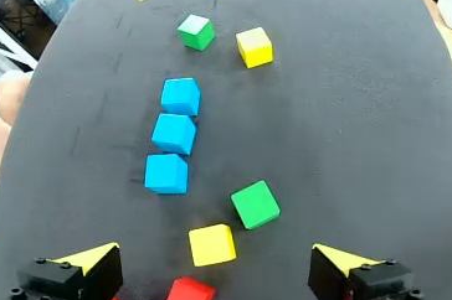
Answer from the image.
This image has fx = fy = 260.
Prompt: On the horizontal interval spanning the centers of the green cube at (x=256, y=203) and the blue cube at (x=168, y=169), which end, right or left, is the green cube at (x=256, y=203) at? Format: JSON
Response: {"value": "right"}

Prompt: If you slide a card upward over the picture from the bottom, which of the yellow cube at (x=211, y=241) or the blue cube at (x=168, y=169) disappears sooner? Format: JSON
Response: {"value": "the yellow cube"}

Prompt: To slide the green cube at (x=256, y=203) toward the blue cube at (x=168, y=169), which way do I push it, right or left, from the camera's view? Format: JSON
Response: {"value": "left"}

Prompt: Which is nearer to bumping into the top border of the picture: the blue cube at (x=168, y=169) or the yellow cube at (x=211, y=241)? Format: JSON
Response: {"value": "the blue cube"}

